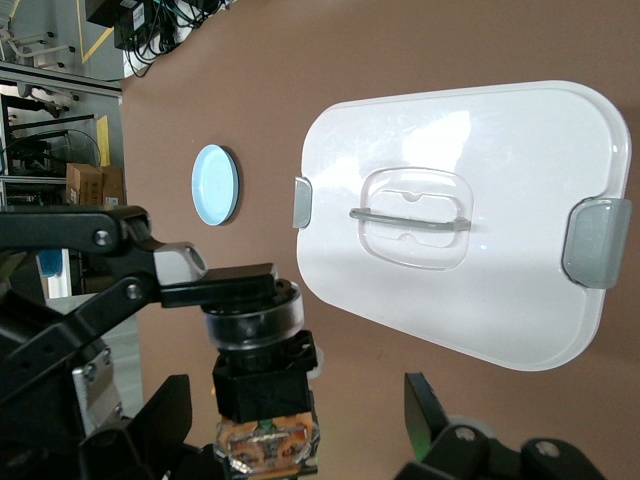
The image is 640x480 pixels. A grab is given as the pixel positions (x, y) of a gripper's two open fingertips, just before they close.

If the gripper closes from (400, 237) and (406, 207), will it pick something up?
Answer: No

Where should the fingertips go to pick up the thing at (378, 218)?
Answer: [[371, 238], [377, 195]]

